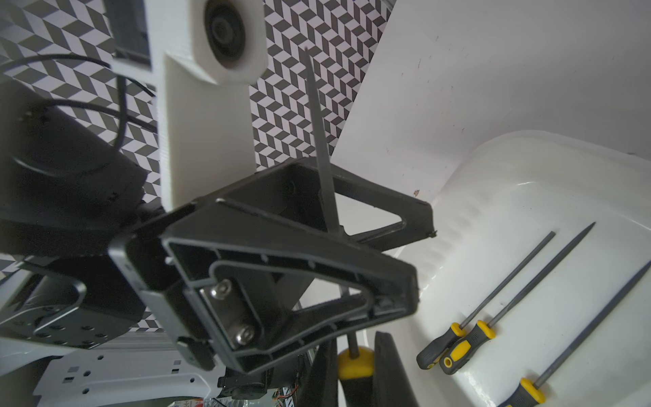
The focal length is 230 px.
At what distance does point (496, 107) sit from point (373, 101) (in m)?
0.25

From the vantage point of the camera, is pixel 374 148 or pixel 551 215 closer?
pixel 551 215

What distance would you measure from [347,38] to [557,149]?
0.52 metres

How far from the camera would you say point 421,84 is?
0.37m

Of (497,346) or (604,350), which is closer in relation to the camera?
(604,350)

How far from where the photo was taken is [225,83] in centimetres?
8.5

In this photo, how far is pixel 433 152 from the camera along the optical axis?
31.1 cm

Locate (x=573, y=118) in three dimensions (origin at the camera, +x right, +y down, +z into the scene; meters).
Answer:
(0.211, -0.076, 0.201)

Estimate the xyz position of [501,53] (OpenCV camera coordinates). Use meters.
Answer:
(0.200, -0.175, 0.274)

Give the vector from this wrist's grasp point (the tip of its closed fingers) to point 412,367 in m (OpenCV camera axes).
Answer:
(0.080, 0.104, 0.144)

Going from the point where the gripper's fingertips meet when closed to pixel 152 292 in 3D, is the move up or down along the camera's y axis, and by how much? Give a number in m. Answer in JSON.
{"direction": "up", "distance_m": 0.025}

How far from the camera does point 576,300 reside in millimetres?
170

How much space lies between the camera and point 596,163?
0.14 m

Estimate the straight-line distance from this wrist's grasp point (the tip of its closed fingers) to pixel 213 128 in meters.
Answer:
0.10

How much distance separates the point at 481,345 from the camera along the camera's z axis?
208 millimetres

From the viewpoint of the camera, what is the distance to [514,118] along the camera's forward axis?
0.791 ft

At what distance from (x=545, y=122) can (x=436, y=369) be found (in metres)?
0.25

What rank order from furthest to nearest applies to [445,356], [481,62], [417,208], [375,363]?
[481,62]
[445,356]
[417,208]
[375,363]

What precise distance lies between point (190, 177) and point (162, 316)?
50 millimetres

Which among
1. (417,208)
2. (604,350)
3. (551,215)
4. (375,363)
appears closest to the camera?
(375,363)

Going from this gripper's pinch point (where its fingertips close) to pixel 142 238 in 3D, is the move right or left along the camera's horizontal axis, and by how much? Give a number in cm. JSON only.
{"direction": "left", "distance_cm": 6.3}

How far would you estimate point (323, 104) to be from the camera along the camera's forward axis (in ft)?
1.89

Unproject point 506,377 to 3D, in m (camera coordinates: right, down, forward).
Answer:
(0.142, 0.130, 0.189)

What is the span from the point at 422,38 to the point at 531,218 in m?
0.34

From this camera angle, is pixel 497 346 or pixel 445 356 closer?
pixel 497 346

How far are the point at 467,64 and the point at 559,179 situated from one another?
20.2 cm

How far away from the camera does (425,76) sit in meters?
0.36
